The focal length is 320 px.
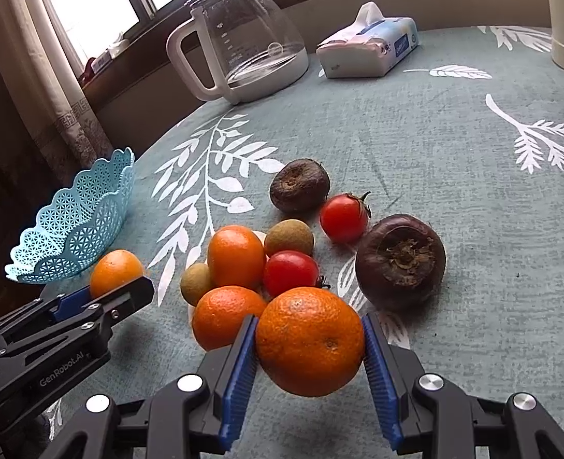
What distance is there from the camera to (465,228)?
0.15 metres

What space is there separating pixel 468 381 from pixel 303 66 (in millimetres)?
481

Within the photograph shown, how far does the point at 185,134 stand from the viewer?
456mm

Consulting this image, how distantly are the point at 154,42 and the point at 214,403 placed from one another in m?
0.89

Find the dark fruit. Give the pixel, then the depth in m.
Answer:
[400, 258], 0.134 m

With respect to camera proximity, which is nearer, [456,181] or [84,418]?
[84,418]

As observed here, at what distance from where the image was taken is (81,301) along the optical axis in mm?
187

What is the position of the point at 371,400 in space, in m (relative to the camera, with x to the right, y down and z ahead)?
(0.037, 0.072, 0.117)

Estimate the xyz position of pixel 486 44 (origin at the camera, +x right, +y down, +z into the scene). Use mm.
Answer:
(270, -258, 313)

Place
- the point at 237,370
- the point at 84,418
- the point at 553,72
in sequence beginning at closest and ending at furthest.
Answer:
1. the point at 84,418
2. the point at 237,370
3. the point at 553,72

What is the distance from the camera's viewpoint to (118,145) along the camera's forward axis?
105.0cm

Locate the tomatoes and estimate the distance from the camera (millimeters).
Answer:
[344,218], 176 millimeters

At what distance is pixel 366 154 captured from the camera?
0.778 ft

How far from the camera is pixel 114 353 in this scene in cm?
19.9

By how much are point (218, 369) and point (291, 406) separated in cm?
6.2

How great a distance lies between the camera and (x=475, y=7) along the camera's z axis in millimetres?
387

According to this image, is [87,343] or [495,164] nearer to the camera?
[87,343]

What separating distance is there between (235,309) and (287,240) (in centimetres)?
5.2

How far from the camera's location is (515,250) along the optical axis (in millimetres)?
130
